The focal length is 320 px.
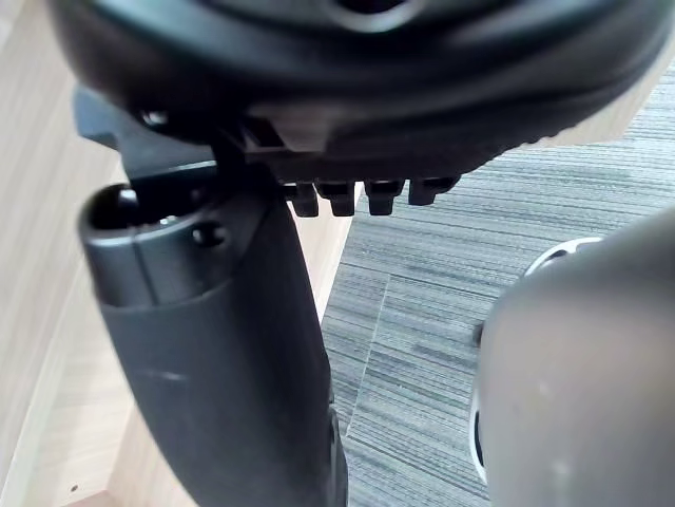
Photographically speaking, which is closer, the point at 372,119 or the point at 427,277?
the point at 372,119

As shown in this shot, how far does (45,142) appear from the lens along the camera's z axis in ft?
0.93

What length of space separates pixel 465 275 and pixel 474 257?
3.7cm

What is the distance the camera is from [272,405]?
0.207ft

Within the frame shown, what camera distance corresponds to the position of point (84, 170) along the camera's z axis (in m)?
0.28

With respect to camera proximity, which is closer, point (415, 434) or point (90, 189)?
point (90, 189)

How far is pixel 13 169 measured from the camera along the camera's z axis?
0.27 m

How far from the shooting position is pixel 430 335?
583 mm

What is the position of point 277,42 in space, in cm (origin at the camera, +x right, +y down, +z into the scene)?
(-0.8, -2.7, 4.0)

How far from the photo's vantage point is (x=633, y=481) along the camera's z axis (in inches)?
3.22

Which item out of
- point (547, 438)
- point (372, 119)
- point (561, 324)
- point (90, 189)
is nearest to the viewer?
point (372, 119)

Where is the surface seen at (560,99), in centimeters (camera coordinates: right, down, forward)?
(3.1, -2.3, 4.6)

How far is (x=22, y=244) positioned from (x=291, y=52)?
14.40 inches

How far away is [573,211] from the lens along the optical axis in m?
0.55

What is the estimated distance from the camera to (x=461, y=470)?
1.713ft

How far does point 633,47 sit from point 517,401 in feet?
0.39

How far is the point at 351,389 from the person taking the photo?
0.61 m

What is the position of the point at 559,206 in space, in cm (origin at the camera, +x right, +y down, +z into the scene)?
(37.6, -9.1, 56.0)

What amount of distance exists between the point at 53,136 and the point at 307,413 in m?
0.37

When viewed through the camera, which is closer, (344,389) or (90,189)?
(90,189)

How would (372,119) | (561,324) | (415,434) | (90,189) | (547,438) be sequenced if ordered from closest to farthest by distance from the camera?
(372,119) → (561,324) → (547,438) → (90,189) → (415,434)

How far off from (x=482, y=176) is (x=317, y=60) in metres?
0.65

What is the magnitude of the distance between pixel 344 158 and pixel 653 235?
0.268 ft
